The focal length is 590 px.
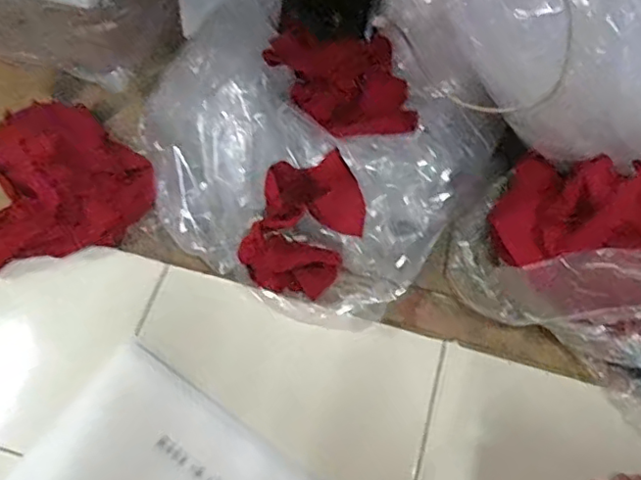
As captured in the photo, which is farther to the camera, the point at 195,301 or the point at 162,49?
the point at 162,49

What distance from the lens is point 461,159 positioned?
2.009 ft

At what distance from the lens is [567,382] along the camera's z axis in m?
0.580

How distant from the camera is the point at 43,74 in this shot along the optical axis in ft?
2.379

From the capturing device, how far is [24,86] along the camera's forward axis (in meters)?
0.723

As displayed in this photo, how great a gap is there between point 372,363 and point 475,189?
21.6 centimetres

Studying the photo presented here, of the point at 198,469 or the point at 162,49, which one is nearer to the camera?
the point at 198,469

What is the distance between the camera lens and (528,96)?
0.503 meters

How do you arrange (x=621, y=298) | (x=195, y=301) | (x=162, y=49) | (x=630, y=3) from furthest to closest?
(x=162, y=49)
(x=195, y=301)
(x=621, y=298)
(x=630, y=3)

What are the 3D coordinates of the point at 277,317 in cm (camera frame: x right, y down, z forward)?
(-4.3, 7.9, 60.0)

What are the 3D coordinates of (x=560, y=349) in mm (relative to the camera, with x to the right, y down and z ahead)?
(241, 110, 582)

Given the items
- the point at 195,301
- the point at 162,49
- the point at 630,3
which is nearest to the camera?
the point at 630,3

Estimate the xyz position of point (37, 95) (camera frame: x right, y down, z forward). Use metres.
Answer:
(-0.338, -0.173, 0.719)

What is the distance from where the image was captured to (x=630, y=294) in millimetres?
525

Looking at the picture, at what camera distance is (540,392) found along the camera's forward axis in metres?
0.583

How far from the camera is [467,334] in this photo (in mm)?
598

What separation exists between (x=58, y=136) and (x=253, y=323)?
28.4 cm

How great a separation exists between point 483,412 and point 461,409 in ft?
0.075

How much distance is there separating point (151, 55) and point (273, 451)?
0.480 m

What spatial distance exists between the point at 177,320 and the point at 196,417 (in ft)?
0.323

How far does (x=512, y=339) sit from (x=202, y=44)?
0.458 metres

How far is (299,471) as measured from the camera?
539 millimetres

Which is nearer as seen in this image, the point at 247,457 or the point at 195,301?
the point at 247,457
